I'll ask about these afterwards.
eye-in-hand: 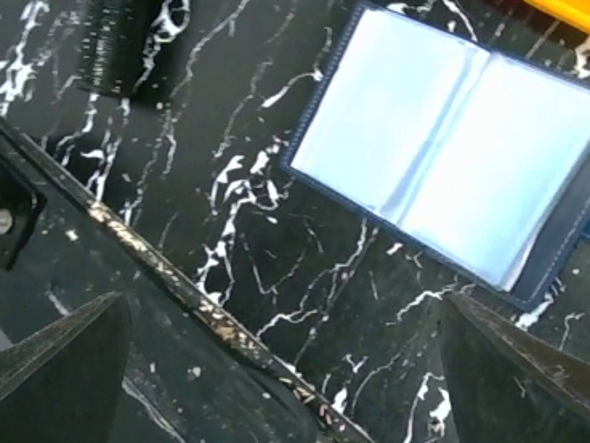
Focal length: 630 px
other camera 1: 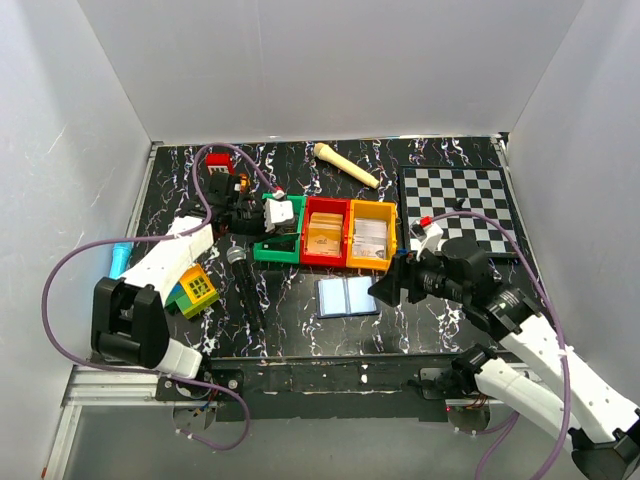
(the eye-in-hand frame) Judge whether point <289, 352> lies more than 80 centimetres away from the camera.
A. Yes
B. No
B

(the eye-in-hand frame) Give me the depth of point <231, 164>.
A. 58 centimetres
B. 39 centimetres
B

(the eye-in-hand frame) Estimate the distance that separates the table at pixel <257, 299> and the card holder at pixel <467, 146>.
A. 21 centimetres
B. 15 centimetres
B

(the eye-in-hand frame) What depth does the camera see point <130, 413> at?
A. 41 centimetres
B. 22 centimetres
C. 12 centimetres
A

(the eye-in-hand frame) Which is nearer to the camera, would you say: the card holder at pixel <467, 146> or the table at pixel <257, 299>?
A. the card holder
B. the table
A

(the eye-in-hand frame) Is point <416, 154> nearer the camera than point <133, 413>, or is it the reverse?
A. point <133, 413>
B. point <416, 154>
B

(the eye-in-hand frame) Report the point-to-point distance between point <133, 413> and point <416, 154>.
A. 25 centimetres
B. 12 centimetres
A

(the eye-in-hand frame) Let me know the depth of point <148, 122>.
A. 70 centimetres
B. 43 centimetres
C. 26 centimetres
B

